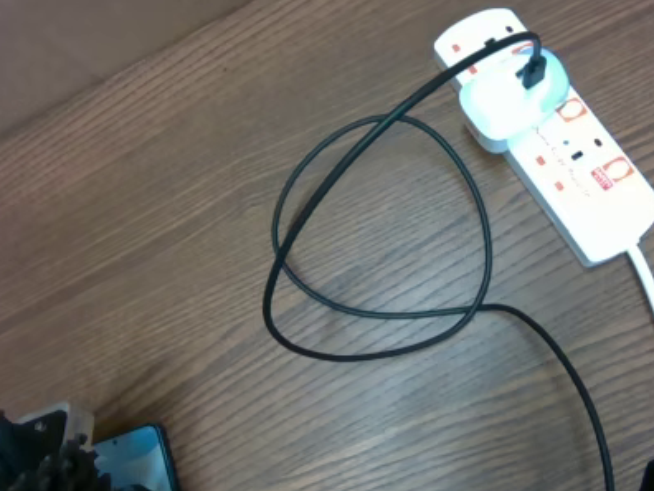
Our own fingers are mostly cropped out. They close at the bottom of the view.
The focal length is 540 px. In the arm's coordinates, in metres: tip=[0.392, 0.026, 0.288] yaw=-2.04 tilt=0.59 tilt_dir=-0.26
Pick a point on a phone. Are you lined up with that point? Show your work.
Phone: at (132, 457)
Going straight down, the gripper lands at: (437, 397)
Offset right in the image ≈ -0.228 m
Offset up in the image ≈ -0.047 m
Image right, in the arm's axes = (cos(yaw), sin(yaw)) = (cos(-2.04), sin(-2.04)) = (-0.452, -0.892)
Image up, in the arm's axes = (-sin(yaw), cos(yaw)) = (0.892, -0.452)
Move = offset right × image right + offset up × image up = -0.228 × (-0.452, -0.892) + (-0.047) × (0.892, -0.452) = (0.061, 0.225) m
New position = tip + move = (0.392, 0.026) + (0.061, 0.225) = (0.453, 0.251) m
Length of the move = √(0.061² + 0.225²) = 0.233 m
Lined up (within 0.02 m)? 0.233 ≥ 0.02, so no
